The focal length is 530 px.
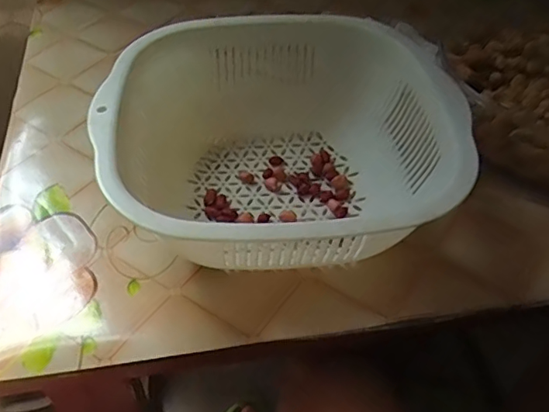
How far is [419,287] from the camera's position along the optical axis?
0.409 metres

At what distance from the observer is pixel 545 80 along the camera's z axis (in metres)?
0.527

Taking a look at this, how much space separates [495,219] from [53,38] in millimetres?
527

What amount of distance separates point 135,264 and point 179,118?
14.9 centimetres

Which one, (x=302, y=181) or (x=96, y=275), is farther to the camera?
(x=302, y=181)

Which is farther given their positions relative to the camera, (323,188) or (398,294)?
(323,188)

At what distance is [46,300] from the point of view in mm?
396

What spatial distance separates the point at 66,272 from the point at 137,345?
0.091m

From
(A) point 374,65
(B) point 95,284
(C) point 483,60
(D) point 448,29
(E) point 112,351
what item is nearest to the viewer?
(E) point 112,351

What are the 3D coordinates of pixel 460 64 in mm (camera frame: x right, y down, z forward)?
(191, -145, 550)

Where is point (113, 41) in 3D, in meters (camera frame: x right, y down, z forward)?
(-0.193, -0.197, 0.626)

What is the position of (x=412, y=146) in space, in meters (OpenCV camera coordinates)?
(0.112, -0.048, 0.433)

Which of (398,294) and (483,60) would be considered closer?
(398,294)

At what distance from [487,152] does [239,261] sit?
270mm

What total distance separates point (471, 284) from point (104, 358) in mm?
277

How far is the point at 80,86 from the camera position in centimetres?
57.8

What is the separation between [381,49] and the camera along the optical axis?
0.444 metres

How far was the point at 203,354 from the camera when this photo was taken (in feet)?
1.221

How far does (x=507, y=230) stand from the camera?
45.9cm

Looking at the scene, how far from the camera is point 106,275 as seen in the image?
16.14 inches

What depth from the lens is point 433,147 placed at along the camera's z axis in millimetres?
401

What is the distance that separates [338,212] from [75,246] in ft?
0.726

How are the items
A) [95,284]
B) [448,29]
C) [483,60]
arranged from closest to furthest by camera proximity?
[95,284] → [483,60] → [448,29]
